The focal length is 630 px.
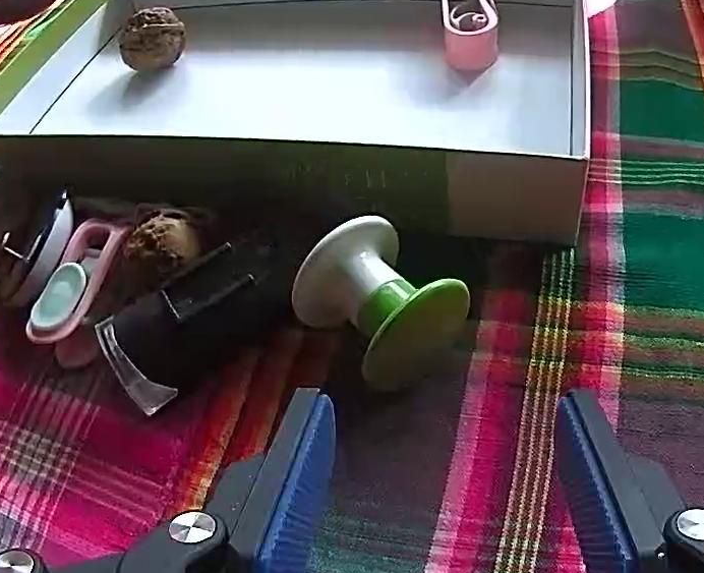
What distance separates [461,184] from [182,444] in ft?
0.337

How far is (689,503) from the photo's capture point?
0.126 m

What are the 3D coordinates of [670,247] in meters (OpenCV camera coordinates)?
(0.095, -0.011, 0.169)

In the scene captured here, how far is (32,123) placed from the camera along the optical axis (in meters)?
0.257

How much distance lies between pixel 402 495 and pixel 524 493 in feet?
0.094

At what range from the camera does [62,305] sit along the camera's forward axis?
0.549 feet

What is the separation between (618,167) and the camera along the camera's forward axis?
19.4cm

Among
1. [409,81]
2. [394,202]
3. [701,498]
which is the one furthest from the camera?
[409,81]

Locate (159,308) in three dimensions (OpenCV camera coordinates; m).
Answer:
(-0.051, 0.006, 0.159)

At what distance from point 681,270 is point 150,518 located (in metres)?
0.162

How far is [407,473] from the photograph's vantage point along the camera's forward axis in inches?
5.73

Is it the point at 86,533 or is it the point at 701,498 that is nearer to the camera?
the point at 701,498

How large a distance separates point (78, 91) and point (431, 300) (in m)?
0.225

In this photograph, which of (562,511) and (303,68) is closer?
(562,511)

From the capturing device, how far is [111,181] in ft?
0.676

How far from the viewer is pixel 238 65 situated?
0.261 metres

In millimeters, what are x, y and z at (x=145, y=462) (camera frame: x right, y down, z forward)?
(-56, 47, 158)

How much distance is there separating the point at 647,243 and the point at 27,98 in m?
0.262

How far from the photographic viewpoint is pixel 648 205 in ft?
0.590

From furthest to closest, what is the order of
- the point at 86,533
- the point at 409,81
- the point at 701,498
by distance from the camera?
the point at 409,81 > the point at 86,533 > the point at 701,498

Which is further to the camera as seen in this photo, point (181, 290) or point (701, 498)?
point (181, 290)

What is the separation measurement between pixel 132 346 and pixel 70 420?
3.9 centimetres

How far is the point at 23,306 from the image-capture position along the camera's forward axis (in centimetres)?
19.9
